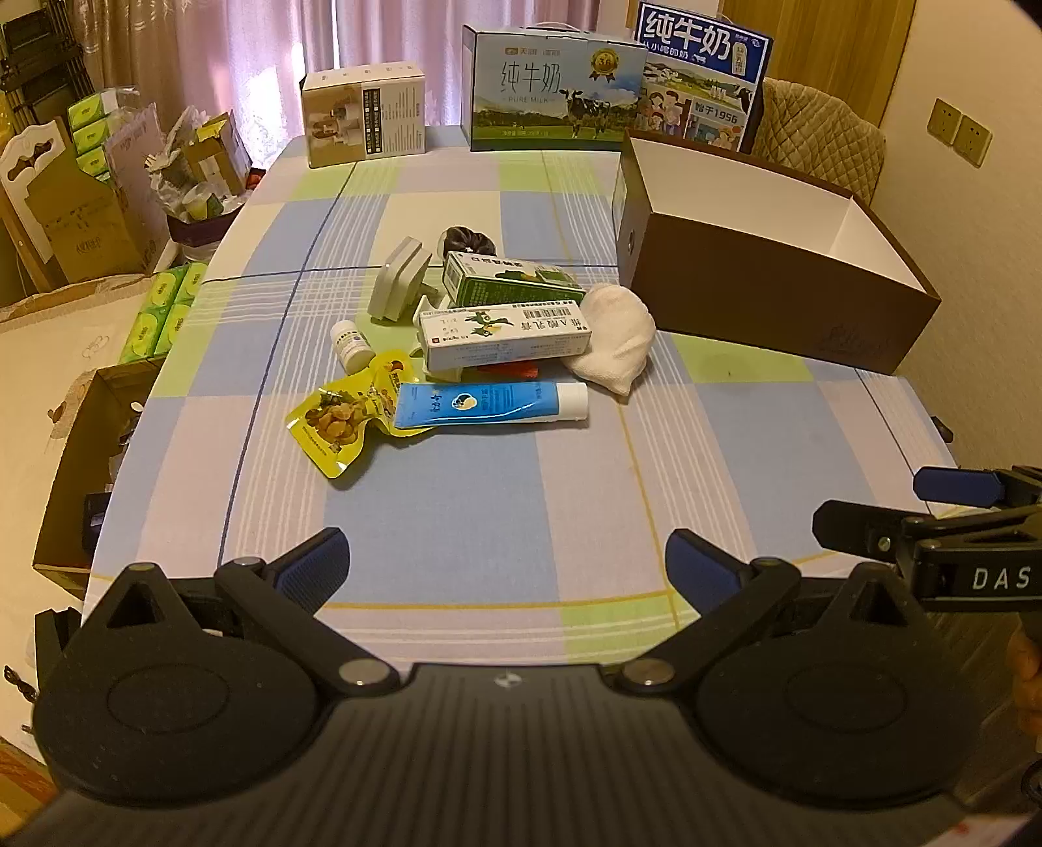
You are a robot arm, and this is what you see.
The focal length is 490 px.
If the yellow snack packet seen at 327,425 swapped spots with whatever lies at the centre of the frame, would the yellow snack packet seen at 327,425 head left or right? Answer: Right.
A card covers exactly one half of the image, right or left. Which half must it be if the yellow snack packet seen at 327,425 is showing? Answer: Right.
